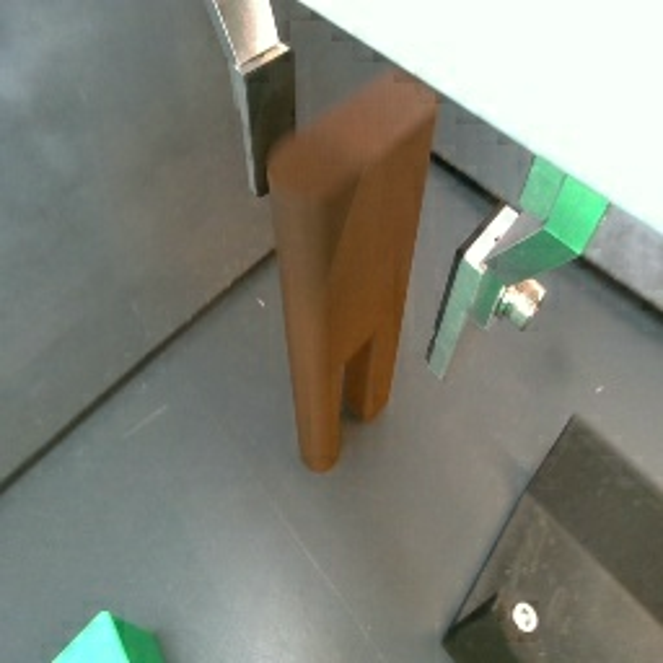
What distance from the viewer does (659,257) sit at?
10.71 inches

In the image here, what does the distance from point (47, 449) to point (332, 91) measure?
10.87 inches

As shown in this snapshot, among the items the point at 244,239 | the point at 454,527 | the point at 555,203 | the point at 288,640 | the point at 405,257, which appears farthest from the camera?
the point at 244,239

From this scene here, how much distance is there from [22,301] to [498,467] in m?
0.28

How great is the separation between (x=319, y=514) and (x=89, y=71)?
0.24 m

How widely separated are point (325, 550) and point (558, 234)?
0.17m

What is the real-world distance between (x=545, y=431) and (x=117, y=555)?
25.1 centimetres

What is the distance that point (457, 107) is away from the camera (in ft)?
1.13

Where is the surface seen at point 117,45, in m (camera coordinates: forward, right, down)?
(0.246, -0.126, -0.133)

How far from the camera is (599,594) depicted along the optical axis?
19.8cm

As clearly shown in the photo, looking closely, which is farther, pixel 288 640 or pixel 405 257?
pixel 288 640

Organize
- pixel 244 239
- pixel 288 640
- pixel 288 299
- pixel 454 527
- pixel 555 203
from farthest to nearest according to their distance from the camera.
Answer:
pixel 244 239 > pixel 454 527 > pixel 288 640 > pixel 288 299 > pixel 555 203

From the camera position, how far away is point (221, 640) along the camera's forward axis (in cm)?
19.8

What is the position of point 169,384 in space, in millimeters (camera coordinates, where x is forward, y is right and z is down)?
(263, -100, 25)

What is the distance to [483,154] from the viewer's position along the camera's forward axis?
0.33m

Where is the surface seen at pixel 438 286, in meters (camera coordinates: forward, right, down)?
(0.298, 0.085, -0.026)

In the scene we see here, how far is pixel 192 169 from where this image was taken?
0.27 m

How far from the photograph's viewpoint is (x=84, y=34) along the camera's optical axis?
23.7cm

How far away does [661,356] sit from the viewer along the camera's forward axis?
268mm

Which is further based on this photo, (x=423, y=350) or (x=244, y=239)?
(x=244, y=239)

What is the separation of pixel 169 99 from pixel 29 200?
9.5 cm

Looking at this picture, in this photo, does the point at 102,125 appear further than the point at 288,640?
Yes

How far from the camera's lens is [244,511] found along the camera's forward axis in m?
0.23
